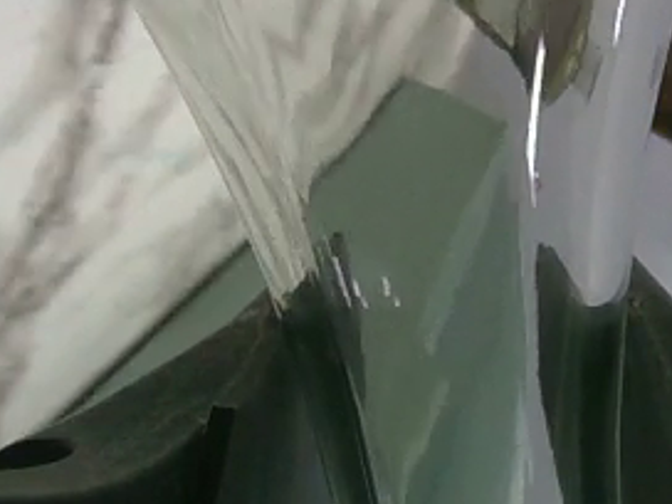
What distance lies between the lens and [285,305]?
112 mm

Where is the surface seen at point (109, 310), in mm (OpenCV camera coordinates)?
(-102, 25, 482)

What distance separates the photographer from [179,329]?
1.700ft

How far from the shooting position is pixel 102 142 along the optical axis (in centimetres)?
40.4

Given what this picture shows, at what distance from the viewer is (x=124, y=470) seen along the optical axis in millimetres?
73

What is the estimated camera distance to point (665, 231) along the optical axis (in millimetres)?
690

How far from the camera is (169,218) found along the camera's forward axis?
1.564 ft

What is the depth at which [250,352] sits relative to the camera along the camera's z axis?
0.104m

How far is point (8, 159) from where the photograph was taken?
1.201 feet

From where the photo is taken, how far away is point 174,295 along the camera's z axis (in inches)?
20.68

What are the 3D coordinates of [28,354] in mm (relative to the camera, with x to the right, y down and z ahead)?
(-128, 42, 449)

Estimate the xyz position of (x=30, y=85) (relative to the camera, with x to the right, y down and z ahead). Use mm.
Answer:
(-103, -58, 352)
